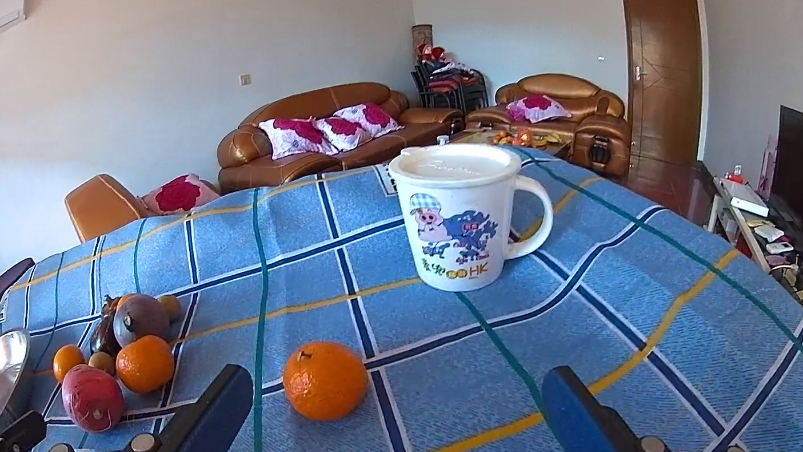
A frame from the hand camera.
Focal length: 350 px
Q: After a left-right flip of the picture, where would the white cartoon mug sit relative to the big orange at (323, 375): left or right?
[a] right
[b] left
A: [b] left
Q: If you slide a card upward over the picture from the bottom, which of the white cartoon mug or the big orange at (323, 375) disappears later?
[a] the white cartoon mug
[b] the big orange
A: [a] the white cartoon mug
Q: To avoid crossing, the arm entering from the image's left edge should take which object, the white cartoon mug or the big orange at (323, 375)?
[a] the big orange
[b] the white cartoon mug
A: [a] the big orange
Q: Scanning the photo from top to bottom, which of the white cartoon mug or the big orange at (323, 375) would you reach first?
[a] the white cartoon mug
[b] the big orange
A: [a] the white cartoon mug
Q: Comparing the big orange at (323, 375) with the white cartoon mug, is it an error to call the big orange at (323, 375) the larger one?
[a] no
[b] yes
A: [b] yes
